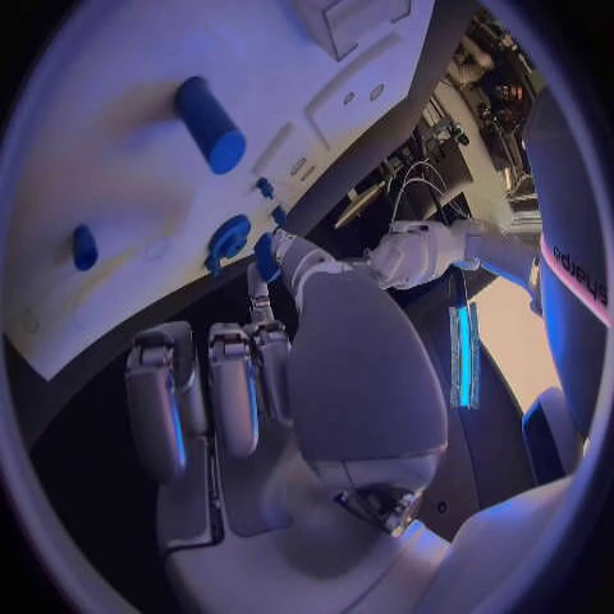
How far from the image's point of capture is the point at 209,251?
204mm

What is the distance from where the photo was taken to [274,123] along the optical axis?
0.108 m

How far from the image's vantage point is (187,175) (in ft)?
0.291

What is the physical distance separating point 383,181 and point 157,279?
1654 mm

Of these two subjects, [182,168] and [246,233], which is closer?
[182,168]

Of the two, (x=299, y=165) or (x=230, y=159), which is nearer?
(x=230, y=159)

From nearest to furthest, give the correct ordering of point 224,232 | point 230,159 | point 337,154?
1. point 230,159
2. point 224,232
3. point 337,154

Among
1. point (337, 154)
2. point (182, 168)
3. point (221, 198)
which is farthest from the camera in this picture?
point (337, 154)

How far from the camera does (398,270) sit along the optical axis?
0.804 feet

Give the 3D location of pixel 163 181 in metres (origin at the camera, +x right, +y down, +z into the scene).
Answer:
(-0.087, -0.063, 0.075)

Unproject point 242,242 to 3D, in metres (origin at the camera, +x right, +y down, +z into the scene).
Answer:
(-0.079, -0.068, 0.214)

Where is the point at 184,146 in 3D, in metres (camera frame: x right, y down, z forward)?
(-0.069, -0.075, 0.070)

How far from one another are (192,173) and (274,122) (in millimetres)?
71

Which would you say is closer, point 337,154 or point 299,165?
point 299,165

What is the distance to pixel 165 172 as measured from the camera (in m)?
0.072

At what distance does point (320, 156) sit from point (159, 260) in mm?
220

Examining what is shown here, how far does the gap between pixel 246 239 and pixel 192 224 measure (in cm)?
8.7

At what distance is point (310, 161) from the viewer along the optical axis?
19.3 cm

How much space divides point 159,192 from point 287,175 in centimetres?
14.4

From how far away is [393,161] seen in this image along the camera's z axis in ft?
3.439

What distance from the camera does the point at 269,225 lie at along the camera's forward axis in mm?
305

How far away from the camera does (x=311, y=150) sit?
17.3cm
